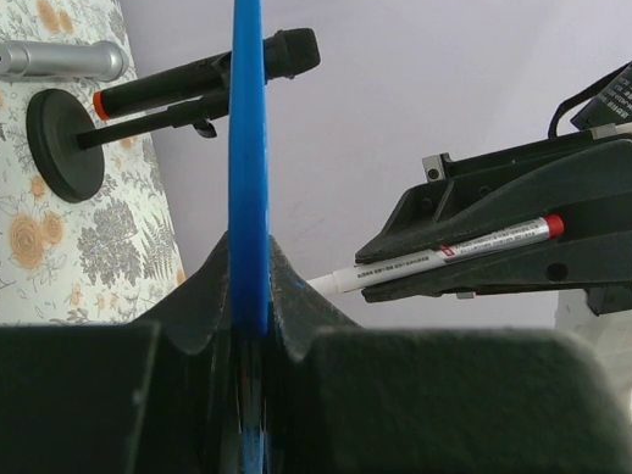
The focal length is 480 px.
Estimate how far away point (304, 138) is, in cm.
77.6
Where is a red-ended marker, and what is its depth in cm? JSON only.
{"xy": [549, 227], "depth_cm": 20.0}
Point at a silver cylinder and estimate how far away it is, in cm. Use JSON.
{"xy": [101, 60], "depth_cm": 53.8}
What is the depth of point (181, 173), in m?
0.79
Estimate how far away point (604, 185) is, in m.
0.20
